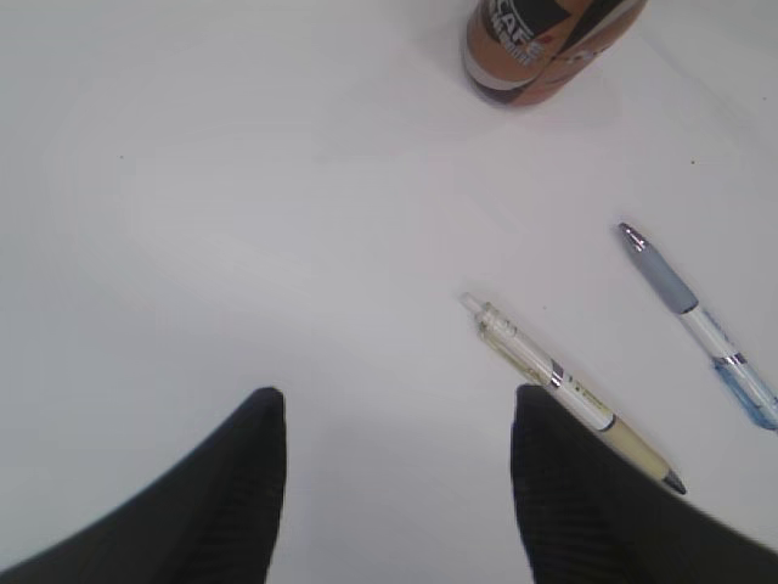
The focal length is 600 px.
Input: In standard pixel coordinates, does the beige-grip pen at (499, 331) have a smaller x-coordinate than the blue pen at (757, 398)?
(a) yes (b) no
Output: a
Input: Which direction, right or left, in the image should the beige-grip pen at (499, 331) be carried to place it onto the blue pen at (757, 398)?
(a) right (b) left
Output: a
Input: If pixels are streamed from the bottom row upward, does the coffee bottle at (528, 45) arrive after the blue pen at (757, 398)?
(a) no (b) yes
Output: b
